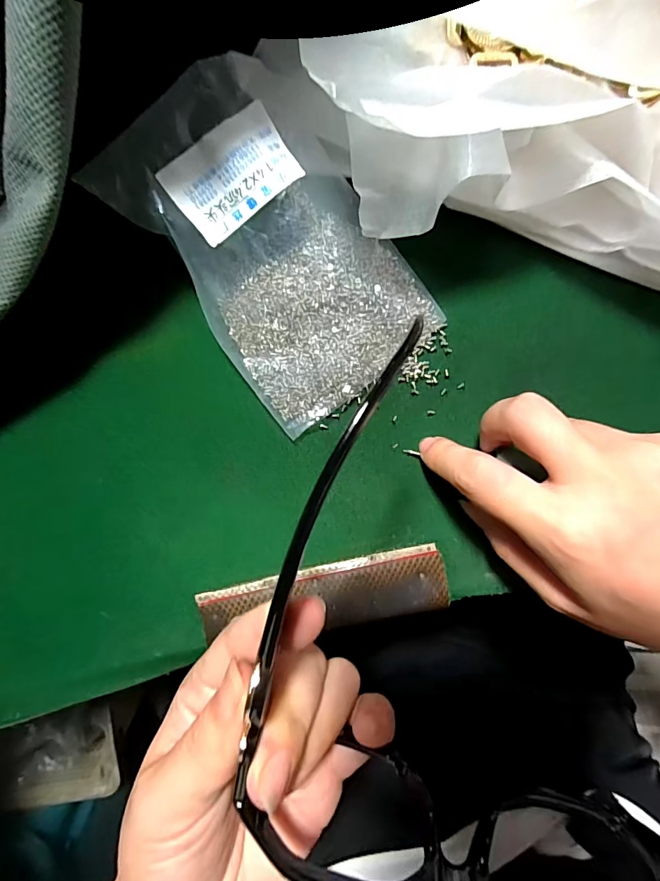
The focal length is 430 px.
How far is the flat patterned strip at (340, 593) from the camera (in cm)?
20.8
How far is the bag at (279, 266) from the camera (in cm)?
17.9
